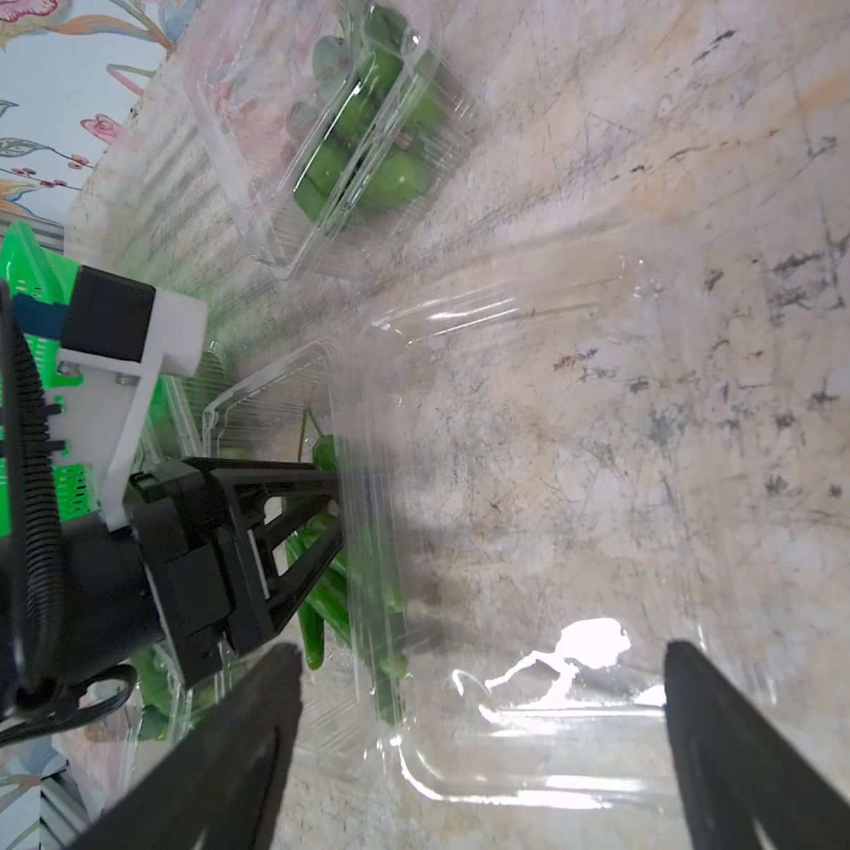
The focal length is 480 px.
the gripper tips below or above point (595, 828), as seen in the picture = Above.
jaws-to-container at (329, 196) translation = 3.2 in to the left, 2.7 in up, 8.1 in forward.
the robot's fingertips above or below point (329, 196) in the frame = Below.
